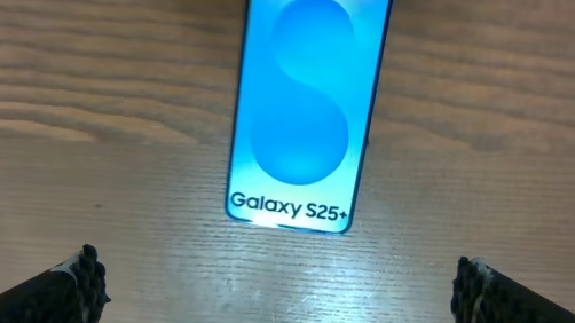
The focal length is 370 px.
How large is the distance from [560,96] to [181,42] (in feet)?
0.703

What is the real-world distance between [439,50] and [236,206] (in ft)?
0.471

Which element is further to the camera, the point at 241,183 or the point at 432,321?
the point at 432,321

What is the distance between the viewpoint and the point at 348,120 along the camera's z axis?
0.205 metres

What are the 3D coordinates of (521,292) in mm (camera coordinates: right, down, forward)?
(49, 27, 78)

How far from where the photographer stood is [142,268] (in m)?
0.237

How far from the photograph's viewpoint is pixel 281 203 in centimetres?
21.6

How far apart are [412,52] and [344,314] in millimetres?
166

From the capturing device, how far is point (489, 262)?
231mm

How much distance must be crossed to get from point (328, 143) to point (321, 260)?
0.076 m

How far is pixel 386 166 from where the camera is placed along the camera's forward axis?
219mm

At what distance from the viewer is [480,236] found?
227 mm

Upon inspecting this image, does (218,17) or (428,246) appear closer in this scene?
(218,17)

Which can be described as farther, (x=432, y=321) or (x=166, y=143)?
(x=432, y=321)

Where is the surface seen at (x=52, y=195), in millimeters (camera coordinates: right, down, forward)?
(-146, 21, 227)

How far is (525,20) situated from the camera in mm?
199

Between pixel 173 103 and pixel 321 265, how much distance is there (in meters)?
0.132

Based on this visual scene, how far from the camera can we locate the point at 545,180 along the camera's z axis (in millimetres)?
219

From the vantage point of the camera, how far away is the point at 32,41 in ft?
0.677

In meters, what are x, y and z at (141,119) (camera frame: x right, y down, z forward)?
(-0.085, -0.024, 0.215)

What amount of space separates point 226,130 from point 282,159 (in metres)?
0.037
